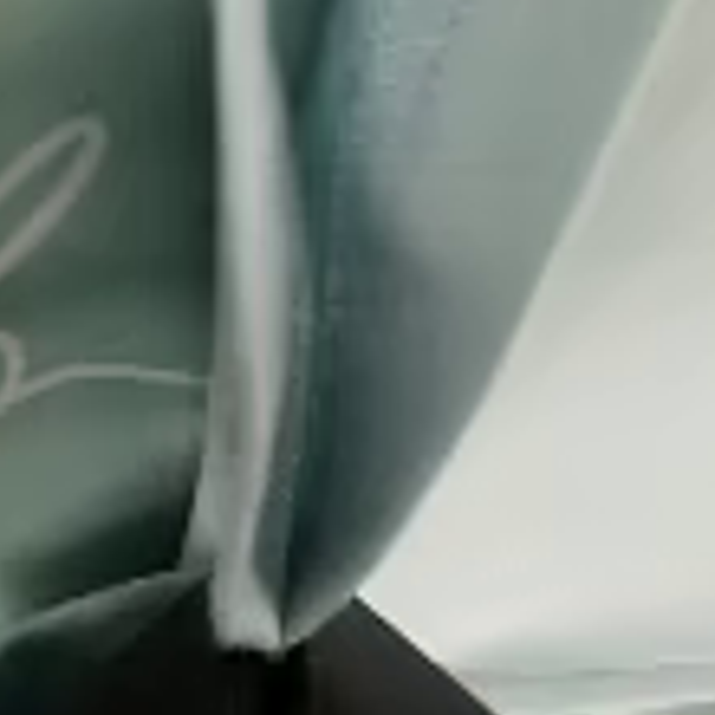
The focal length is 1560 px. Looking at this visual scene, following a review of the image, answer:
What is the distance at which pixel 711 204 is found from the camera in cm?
18.5

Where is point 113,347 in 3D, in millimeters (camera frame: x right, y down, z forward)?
(-25, -1, 160)

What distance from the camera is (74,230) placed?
0.486 ft

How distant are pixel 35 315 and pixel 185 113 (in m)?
0.026

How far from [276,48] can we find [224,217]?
0.020m

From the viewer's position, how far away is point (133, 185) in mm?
147

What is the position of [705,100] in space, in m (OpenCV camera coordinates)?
(0.038, -0.028, 0.173)

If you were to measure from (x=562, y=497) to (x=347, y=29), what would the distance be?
0.091m

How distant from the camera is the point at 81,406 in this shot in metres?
0.164

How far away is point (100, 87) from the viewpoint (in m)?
0.139

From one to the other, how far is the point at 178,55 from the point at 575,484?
9.7 centimetres

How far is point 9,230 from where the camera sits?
145 millimetres

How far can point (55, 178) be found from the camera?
14.3 centimetres

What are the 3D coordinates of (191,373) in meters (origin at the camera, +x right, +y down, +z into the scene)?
(-0.018, 0.002, 0.167)

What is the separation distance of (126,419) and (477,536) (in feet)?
0.201

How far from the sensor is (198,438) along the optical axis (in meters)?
0.175

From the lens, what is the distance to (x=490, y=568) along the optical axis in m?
0.217
